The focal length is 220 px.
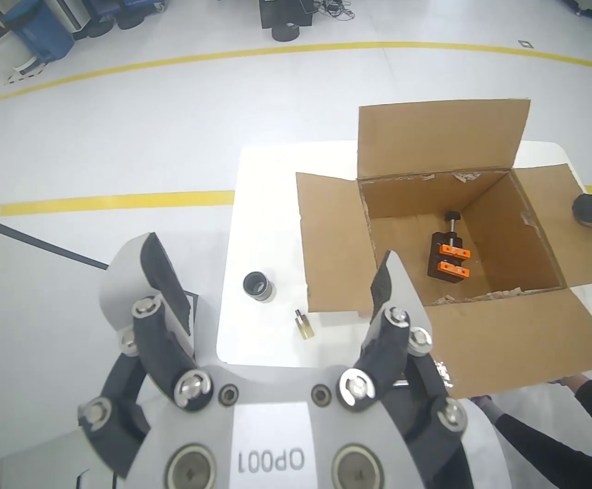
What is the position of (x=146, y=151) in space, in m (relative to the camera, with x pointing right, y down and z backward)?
(-0.928, -0.618, -1.497)

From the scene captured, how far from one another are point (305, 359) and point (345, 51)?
7.697 feet

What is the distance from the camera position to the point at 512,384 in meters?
0.24

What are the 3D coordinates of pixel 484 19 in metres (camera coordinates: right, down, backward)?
(2.081, -2.257, -1.919)

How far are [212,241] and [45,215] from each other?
1.17 m

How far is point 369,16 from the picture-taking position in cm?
199.0

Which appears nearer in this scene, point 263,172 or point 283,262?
point 283,262

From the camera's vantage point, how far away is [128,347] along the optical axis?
81mm

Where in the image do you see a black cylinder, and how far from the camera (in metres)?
(260,285), 0.458 metres

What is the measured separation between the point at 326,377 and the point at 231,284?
0.47 m

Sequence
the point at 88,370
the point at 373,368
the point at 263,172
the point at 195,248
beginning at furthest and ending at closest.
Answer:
the point at 195,248 → the point at 263,172 → the point at 88,370 → the point at 373,368

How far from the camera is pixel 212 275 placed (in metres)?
1.15

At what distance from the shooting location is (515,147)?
0.37 m

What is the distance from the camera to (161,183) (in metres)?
1.39

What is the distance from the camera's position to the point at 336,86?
64.50 inches

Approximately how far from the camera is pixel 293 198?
1.926 feet

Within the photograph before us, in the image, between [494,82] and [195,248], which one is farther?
[494,82]

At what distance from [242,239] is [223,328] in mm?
211
